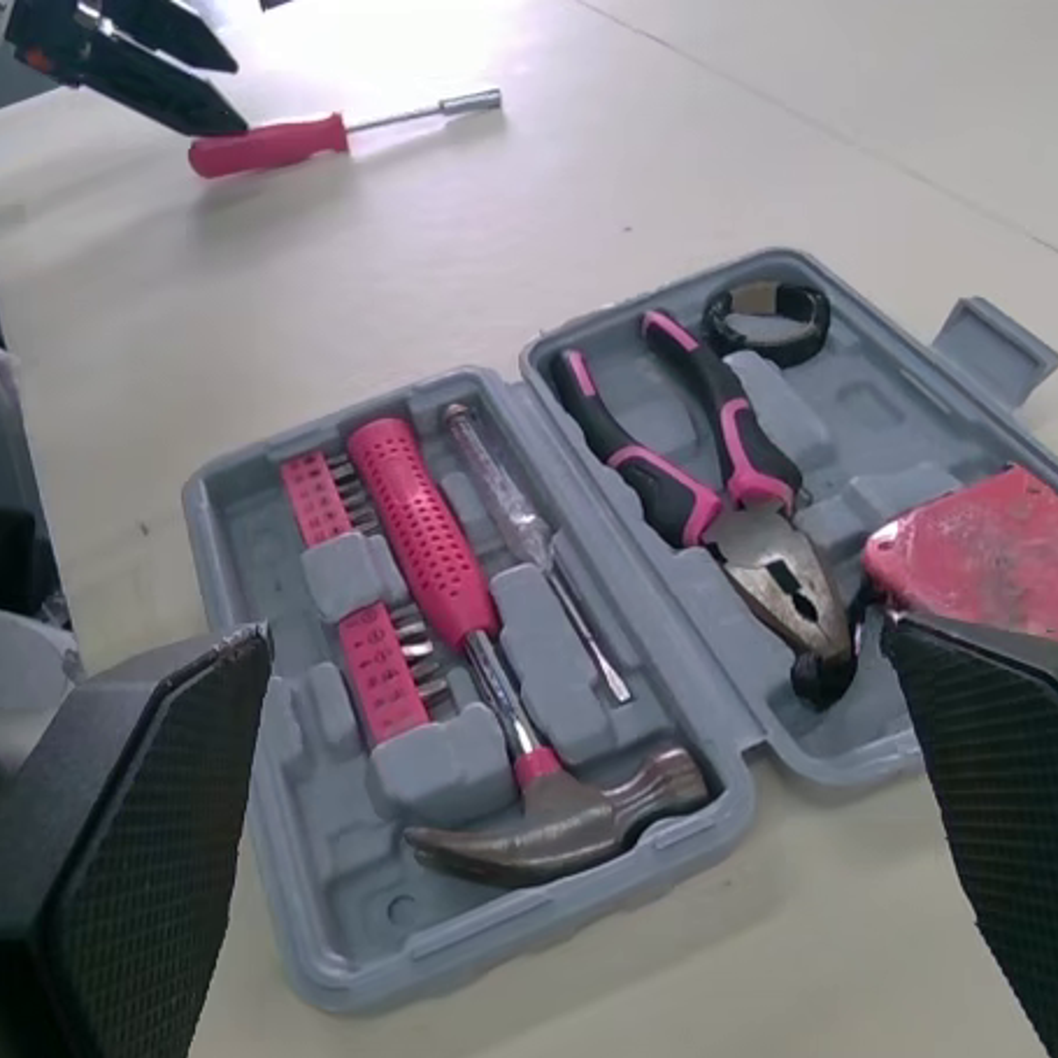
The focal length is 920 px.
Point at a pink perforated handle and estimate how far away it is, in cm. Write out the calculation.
Pixel: (445, 575)
Endpoints: (394, 547), (455, 517)
Size in the image = √((455 - 394)² + (547 - 517)²) = 68 px
Physical size ≈ 2.1 cm
Depth = focal length × physical size / size in the image = 920 × 2.1 / 68 = 28.4 cm
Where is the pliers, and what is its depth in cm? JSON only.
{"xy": [770, 559], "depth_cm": 26.8}
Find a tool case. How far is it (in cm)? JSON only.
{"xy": [889, 419], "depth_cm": 30.0}
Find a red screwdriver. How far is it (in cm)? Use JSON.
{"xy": [273, 145], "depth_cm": 50.6}
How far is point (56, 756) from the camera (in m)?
0.068
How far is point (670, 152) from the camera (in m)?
0.462
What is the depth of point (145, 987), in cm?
6.7
